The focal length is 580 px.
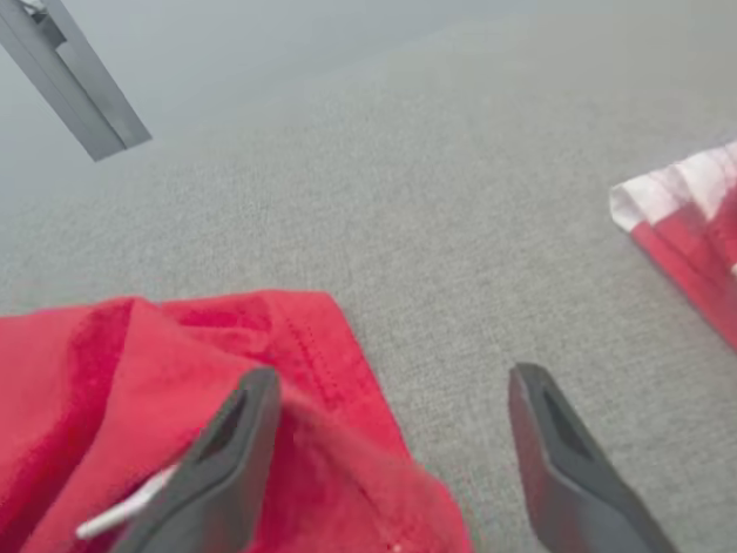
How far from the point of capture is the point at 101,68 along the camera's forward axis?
640 millimetres

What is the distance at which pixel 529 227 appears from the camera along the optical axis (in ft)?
0.660

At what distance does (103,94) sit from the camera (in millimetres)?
657

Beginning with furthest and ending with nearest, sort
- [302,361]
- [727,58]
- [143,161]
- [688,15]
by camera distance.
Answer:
[143,161] → [688,15] → [727,58] → [302,361]

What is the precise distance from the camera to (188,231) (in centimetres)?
26.7

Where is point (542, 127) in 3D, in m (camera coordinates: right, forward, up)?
(0.072, 0.243, 0.061)

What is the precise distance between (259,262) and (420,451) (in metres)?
0.111

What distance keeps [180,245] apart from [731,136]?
0.731ft

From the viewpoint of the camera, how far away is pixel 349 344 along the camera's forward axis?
0.177m

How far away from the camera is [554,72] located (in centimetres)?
27.6

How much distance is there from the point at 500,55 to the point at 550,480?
27.1cm

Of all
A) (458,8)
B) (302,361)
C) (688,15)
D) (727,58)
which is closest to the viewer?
(302,361)

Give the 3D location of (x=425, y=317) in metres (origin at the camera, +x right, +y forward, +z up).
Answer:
(0.018, 0.185, -0.013)

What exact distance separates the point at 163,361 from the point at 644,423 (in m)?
0.129

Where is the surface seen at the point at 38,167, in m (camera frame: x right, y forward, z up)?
(-0.384, 0.689, 0.125)

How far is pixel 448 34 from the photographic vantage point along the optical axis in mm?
346

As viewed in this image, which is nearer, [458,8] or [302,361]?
[302,361]

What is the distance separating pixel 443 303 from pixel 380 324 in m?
0.021

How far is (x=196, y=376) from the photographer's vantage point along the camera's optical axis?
15.6cm

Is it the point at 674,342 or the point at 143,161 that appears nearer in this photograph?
the point at 674,342

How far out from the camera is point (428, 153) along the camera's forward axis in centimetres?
25.4

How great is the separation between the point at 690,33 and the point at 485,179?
0.131 meters

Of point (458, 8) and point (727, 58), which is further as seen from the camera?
point (458, 8)
